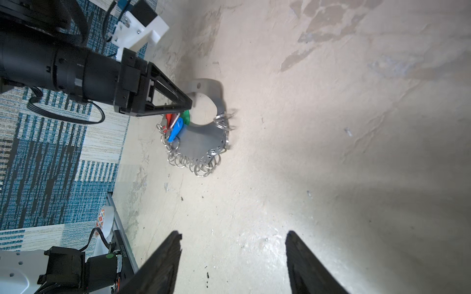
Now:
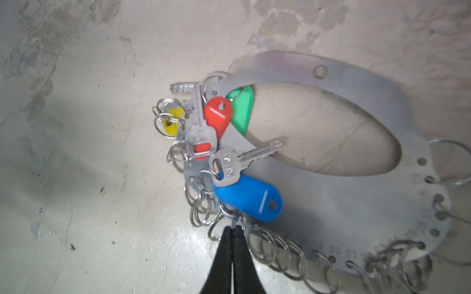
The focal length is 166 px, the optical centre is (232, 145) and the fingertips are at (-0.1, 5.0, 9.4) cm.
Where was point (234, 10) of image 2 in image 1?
[287, 19]
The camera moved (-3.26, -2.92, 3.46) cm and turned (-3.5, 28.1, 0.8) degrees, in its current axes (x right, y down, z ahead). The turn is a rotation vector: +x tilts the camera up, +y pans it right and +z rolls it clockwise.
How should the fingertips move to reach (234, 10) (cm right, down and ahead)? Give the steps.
Match in image 1: (287, 19)
Lens distortion: small
Corrected for the turn = (287, 19) rotated by (3.5, -28.1, -0.8) degrees = (202, 7)
Disparity in x = 202 - 234 = -32 px
Pixels from centre = 202 - 232 = -30 px
Depth = (focal length * move right - pixels from centre * move ahead) / disparity = (166 * (-3.26) - (-30) * 3.46) / (-32) = (-541.16 - (-103.8)) / (-32) = -437.36 / (-32) = 13.7 cm
Right of the camera ~ 0.1 cm
Down from the camera ~ -10.4 cm
Offset = (right, down, depth) - fingertips = (0.1, -10.4, 13.7) - (-0.1, 5.0, 9.4) = (0.2, -15.4, 4.3) cm
Between the fingers? no
